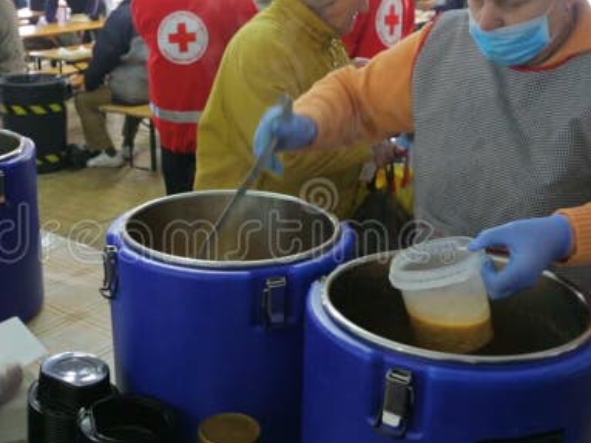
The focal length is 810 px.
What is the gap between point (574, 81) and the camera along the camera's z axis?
1.19 meters

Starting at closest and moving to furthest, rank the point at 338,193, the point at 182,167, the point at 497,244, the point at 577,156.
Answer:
the point at 497,244
the point at 577,156
the point at 338,193
the point at 182,167

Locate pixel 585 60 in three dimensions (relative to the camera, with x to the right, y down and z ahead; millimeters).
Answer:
(411, -229, 1194)

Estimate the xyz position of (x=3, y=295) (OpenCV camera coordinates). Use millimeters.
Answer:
(-607, 154, 1635)

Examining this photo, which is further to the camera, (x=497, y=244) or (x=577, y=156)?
(x=577, y=156)

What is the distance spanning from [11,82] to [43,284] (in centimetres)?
382

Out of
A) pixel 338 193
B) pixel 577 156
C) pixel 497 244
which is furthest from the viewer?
pixel 338 193

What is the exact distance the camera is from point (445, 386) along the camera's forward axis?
83cm

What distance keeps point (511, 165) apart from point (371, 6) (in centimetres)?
214

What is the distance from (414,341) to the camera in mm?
1134

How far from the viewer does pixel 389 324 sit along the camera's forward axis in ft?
3.93

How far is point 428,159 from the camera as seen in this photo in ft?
4.42

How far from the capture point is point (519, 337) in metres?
1.21

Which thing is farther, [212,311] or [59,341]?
[59,341]

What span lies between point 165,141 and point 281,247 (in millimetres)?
1965

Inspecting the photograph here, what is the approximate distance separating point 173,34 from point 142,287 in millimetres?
2429

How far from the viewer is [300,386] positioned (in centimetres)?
114

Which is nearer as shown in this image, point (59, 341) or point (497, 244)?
point (497, 244)

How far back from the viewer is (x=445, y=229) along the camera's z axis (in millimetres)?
1358

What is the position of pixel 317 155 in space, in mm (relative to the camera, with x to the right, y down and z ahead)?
(48, -155, 1902)

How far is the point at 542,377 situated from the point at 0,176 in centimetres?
107

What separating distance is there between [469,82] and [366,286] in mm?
369

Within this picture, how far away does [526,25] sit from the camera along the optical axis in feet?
3.88
